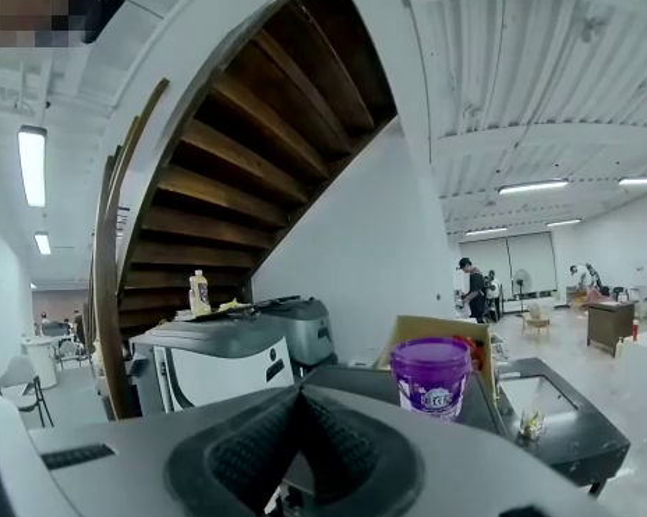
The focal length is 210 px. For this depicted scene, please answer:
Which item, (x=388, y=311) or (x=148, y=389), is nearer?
(x=148, y=389)

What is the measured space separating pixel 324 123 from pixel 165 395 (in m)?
1.74

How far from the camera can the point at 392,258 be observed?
1.60 meters

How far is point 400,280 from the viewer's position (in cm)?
156.6

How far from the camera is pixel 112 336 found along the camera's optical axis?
98.3 centimetres

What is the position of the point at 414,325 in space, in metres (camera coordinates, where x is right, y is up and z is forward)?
(0.547, -0.385, 1.164)

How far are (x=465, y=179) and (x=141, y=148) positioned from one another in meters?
4.06

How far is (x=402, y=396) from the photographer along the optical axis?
1.238 feet

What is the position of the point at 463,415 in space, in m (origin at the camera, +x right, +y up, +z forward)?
(0.326, -0.340, 0.352)

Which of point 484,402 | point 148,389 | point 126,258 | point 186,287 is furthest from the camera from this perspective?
point 186,287

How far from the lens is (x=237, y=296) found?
7.175 feet

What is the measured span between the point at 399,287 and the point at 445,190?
2.84 meters

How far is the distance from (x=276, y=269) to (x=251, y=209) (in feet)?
2.16

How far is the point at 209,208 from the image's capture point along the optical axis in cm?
133.8

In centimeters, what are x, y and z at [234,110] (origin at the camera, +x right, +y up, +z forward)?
(-43.1, 76.9, 92.6)

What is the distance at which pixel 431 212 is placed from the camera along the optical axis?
1.76m

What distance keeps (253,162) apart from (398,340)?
1399mm

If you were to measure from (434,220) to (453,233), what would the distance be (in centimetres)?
362.4

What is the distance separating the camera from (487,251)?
4.71 meters

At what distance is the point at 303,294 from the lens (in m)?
1.84

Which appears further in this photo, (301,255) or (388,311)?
(301,255)

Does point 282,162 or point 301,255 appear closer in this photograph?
point 282,162

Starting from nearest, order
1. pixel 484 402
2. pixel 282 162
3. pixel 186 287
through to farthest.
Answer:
pixel 484 402 < pixel 282 162 < pixel 186 287
